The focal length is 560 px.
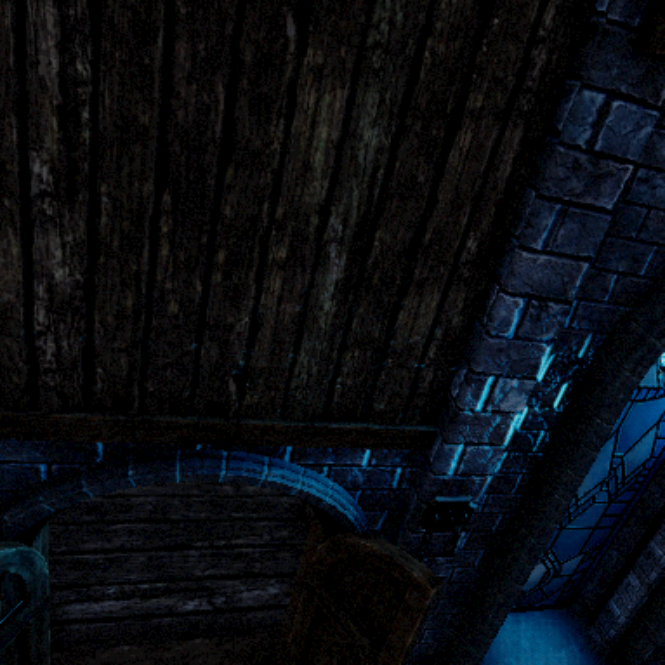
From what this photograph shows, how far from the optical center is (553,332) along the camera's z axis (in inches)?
111

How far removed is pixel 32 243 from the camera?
2344 millimetres

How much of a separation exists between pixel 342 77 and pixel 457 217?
811mm

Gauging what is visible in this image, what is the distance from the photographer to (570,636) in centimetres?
504

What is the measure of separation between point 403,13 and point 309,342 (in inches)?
59.0

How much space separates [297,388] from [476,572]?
2.16 metres

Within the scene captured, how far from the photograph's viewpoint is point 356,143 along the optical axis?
231cm

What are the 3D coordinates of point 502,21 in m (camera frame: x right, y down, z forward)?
(0.69, -1.25, 2.14)

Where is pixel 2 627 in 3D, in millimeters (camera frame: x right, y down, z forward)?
(-1698, 1541, 3151)

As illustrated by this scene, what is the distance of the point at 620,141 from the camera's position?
2.33 meters

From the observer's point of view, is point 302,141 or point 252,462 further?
point 252,462

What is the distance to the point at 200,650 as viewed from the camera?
5012mm

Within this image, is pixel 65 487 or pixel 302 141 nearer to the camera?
pixel 302 141

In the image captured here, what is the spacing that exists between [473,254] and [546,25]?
3.35 ft

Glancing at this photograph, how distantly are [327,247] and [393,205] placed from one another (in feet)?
1.16

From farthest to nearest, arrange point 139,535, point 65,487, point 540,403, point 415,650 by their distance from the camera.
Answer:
point 139,535 > point 415,650 > point 540,403 > point 65,487

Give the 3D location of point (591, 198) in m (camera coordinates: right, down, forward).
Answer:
(1.21, -0.63, 2.46)

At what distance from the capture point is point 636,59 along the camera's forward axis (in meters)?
2.15

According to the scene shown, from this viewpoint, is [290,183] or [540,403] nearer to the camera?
[290,183]

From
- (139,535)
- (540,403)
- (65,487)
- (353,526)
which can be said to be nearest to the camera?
(65,487)

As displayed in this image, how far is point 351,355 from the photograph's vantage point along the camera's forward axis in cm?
287

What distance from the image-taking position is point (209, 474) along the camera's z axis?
118 inches

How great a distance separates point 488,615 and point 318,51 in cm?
376
